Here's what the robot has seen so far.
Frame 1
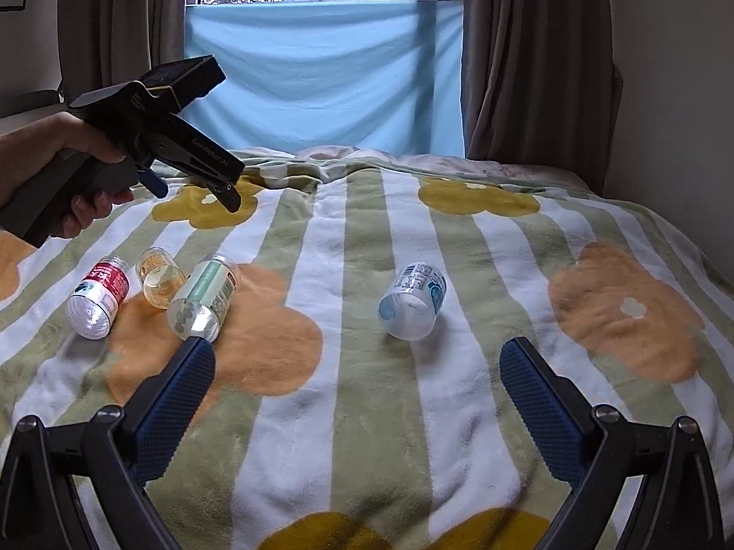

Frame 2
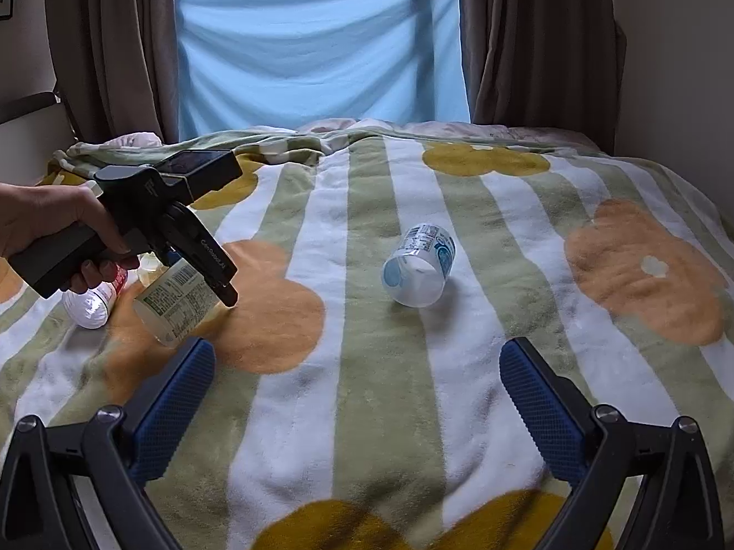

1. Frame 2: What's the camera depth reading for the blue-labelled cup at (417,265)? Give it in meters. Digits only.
0.304
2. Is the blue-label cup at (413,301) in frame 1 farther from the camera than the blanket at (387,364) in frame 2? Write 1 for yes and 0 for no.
1
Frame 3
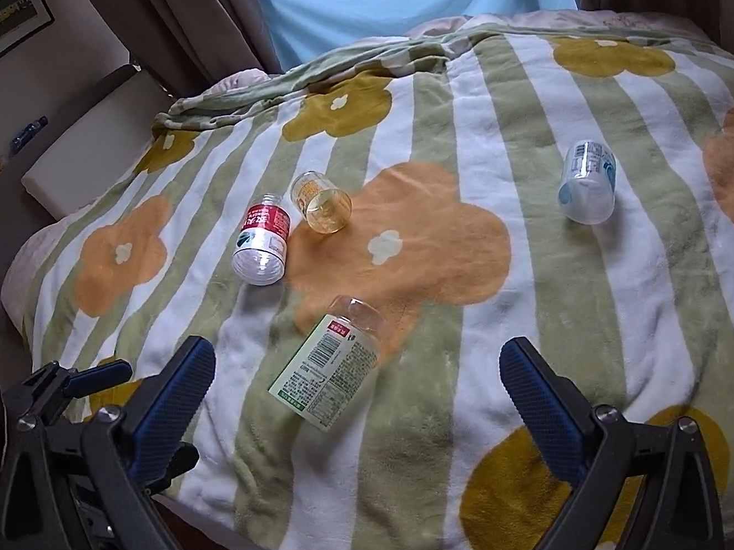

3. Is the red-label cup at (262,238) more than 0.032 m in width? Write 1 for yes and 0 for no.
1
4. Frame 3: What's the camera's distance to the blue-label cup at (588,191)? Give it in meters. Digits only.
0.259
